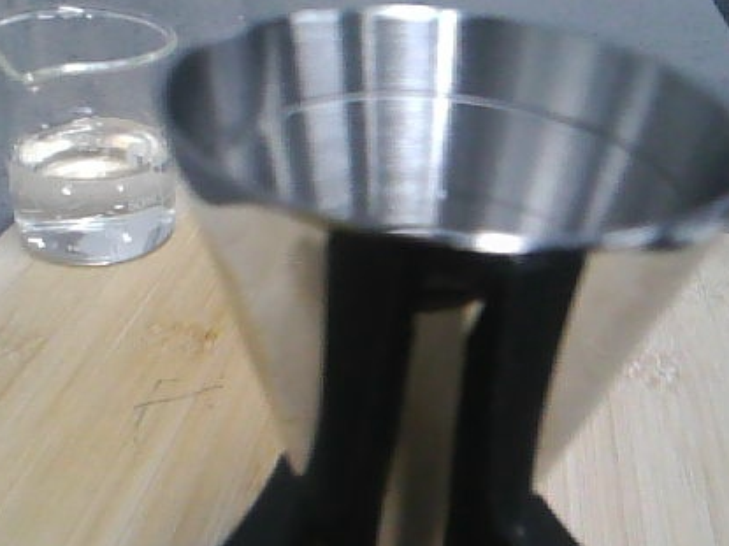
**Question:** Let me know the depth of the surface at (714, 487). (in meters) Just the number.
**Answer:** 0.196

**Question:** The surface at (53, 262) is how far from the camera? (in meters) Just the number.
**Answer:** 0.252

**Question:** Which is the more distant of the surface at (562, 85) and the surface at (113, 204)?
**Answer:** surface at (113, 204)

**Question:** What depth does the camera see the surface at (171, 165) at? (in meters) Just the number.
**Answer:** 0.256

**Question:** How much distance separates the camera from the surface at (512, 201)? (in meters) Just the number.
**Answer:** 0.096

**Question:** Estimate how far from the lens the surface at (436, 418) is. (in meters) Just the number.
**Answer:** 0.066

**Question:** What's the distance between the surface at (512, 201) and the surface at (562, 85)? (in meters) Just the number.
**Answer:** 0.014

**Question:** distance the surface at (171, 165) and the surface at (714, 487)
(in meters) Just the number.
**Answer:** 0.169

